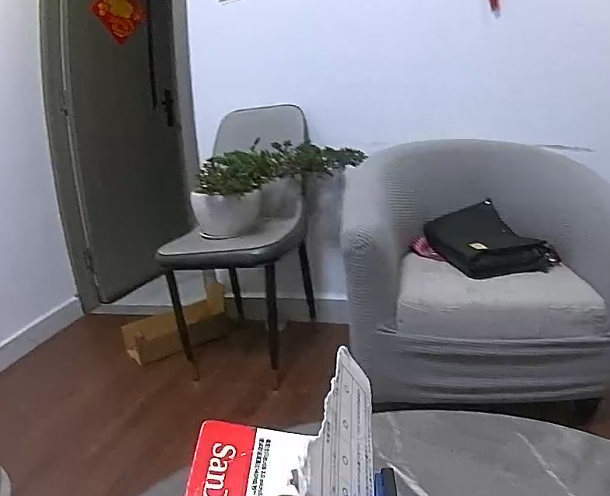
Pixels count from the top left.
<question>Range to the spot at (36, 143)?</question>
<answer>The spot at (36, 143) sits about 201.2 centimetres away.</answer>
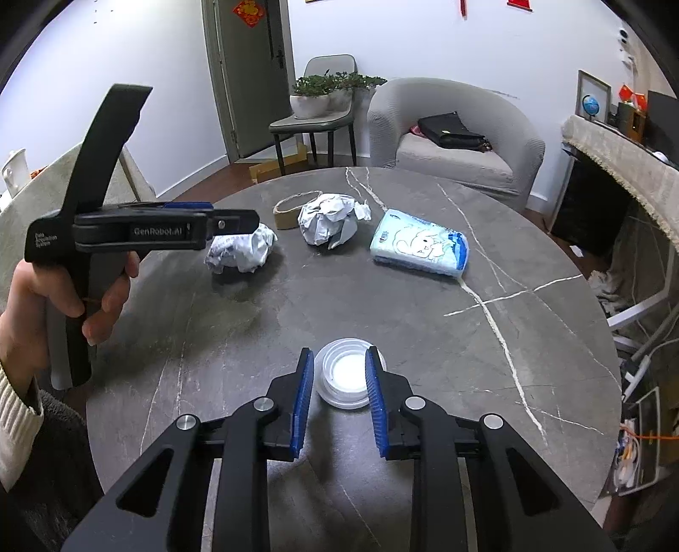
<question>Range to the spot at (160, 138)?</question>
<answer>The spot at (160, 138) sits about 140.6 centimetres away.</answer>
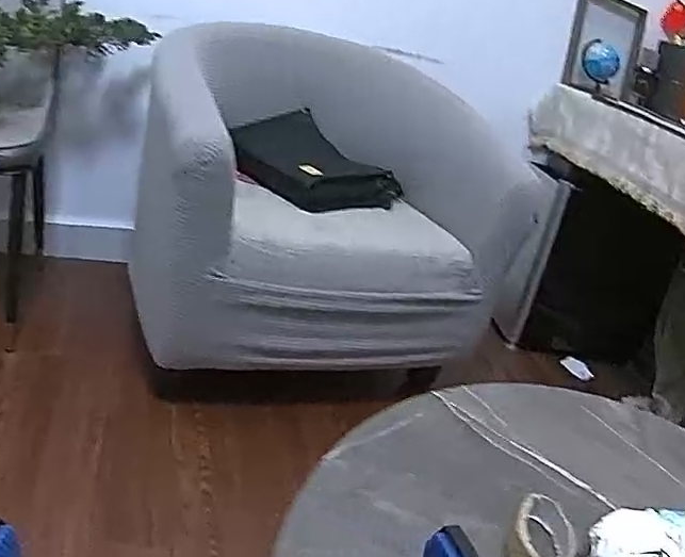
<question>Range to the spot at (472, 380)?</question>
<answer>The spot at (472, 380) sits about 153.6 centimetres away.</answer>
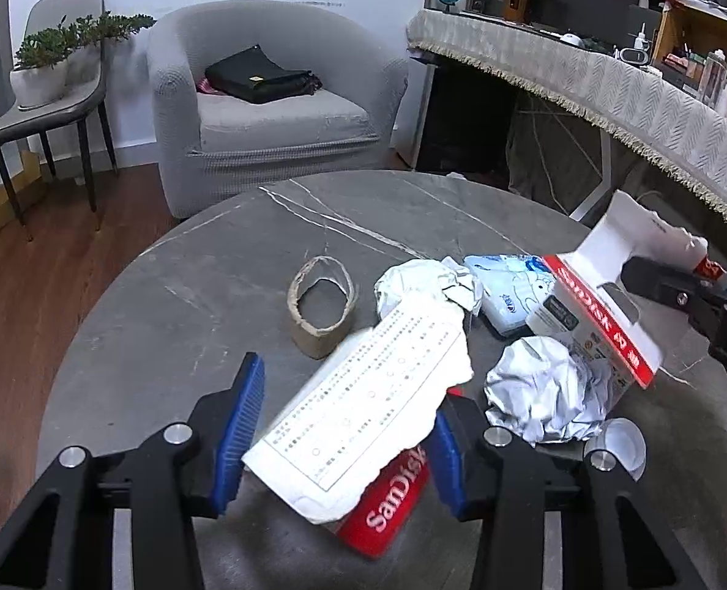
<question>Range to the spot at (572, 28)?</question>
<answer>The spot at (572, 28) sits about 101.7 centimetres away.</answer>
